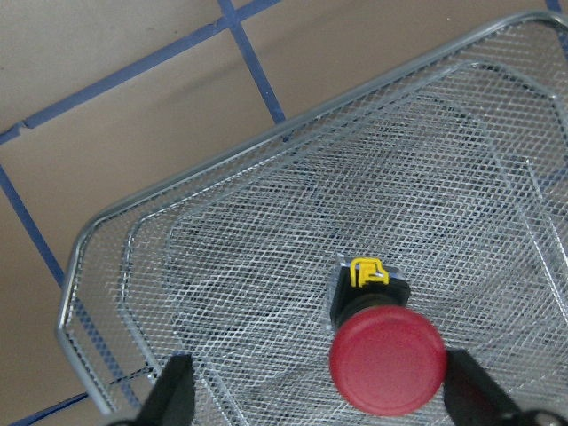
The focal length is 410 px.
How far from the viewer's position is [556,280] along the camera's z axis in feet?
1.031

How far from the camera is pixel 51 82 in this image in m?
0.342

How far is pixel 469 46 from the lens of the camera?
18.3 cm

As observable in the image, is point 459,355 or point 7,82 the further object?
point 7,82

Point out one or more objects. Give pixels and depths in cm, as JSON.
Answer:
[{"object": "button", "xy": [386, 359], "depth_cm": 14.0}]

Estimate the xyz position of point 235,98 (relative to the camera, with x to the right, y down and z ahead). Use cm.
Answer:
(-4.5, -9.3, 34.2)

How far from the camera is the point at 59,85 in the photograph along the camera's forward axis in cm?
34.3

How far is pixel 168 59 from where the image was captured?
0.338 metres

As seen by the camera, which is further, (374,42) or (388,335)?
(374,42)

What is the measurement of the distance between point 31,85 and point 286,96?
0.703 ft

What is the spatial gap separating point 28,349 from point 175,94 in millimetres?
272

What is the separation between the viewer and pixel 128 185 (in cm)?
35.5

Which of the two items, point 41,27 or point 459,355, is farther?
point 41,27

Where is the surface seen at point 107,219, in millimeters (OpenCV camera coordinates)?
(-88, 5, 199)

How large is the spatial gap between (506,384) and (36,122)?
442 mm

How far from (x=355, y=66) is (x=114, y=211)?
229 mm

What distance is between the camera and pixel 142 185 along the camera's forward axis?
1.166ft

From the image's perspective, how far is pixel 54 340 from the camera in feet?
1.237
